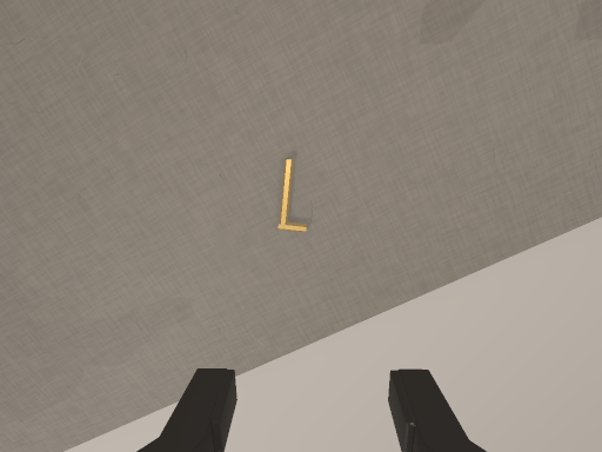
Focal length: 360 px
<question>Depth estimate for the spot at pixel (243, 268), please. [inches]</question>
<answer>Around 8.4 in.</answer>
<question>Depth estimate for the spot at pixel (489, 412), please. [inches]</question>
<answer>Around 9.7 in.</answer>
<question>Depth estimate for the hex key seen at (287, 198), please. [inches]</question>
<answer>Around 7.7 in.</answer>
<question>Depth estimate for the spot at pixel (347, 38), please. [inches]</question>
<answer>Around 6.9 in.</answer>
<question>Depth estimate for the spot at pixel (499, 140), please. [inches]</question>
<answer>Around 7.4 in.</answer>
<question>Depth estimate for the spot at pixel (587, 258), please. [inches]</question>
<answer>Around 8.3 in.</answer>
